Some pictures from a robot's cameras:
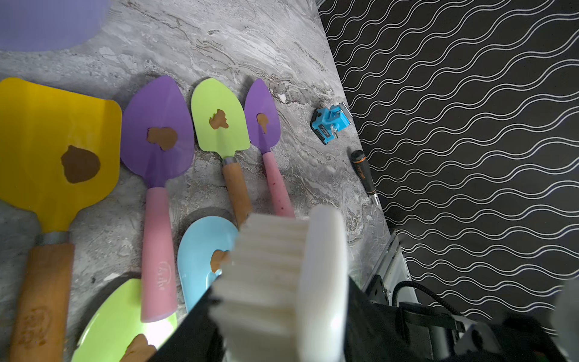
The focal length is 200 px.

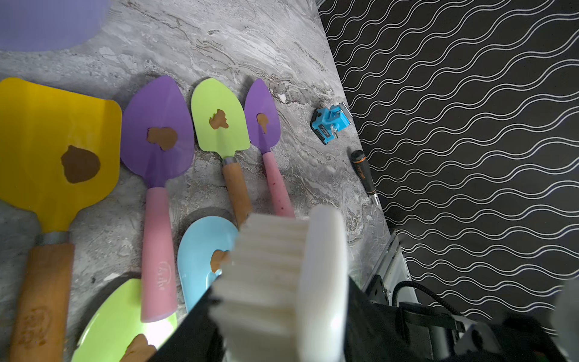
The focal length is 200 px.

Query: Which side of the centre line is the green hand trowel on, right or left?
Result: Left.
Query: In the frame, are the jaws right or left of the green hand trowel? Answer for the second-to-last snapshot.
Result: Right.
